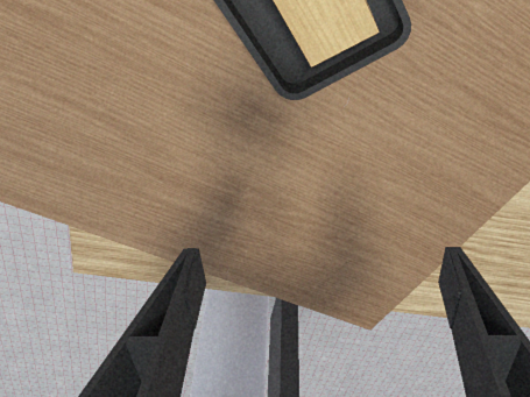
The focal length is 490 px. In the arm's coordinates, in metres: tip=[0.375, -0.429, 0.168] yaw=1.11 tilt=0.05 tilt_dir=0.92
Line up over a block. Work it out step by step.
Block: pixel (323, 13)
Spot straight below the gripper: (306, 34)
Offset right in the image ≈ 0.010 m
Offset up in the image ≈ 0.011 m
Image right, in the arm's axes = (cos(yaw), sin(yaw)) = (cos(1.11), sin(1.11)) = (0.445, 0.896)
Image up, in the arm's axes = (-sin(yaw), cos(yaw)) = (-0.896, 0.445)
Move = offset right · image right + offset up · image up = 0.010 · (0.445, 0.896) + 0.011 · (-0.896, 0.445) = (-0.005, 0.014) m
New position = tip + move = (0.375, -0.429) + (-0.005, 0.014) = (0.370, -0.415) m
Distance to move = √((-0.005)² + 0.014²) = 0.015 m
Lined up before moving (within 0.02 m)? 0.015 < 0.02, so yes
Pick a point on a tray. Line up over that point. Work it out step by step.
Tray: pixel (282, 47)
Spot straight below the gripper: (306, 34)
Offset right in the image ≈ -0.014 m
Offset up in the image ≈ -0.025 m
Image right, in the arm's axes = (cos(yaw), sin(yaw)) = (cos(1.11), sin(1.11)) = (0.445, 0.896)
Image up, in the arm's axes = (-sin(yaw), cos(yaw)) = (-0.896, 0.445)
Move = offset right · image right + offset up · image up = -0.014 · (0.445, 0.896) + (-0.025) · (-0.896, 0.445) = (0.016, -0.024) m
New position = tip + move = (0.375, -0.429) + (0.016, -0.024) = (0.391, -0.453) m
Distance to move = √(0.016² + (-0.024)²) = 0.029 m
Lined up before moving (within 0.02 m)? 0.029 ≥ 0.02, so no
